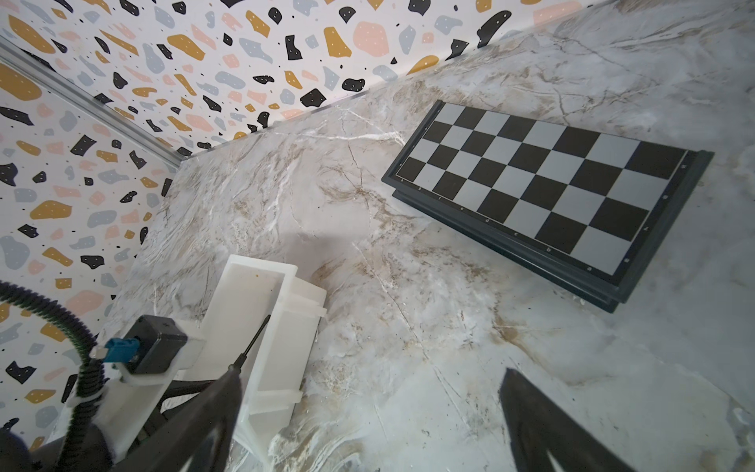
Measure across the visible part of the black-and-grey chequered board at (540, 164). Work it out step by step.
Real size ≈ 22.1 cm
Edge pixels: (437, 115), (647, 216)
Size in pixels = √((647 - 437)² + (216 - 115)²) = 233 px
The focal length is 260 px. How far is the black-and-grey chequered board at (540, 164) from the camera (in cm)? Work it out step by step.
Distance from the camera = focal length · real size / size in pixels = 260 · 22.1 / 233 = 24.7 cm
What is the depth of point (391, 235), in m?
0.339
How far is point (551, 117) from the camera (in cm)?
30.0
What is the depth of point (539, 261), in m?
0.220
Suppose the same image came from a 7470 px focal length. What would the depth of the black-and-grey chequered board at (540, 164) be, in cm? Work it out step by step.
Distance from the camera = focal length · real size / size in pixels = 7470 · 22.1 / 233 = 708.5 cm
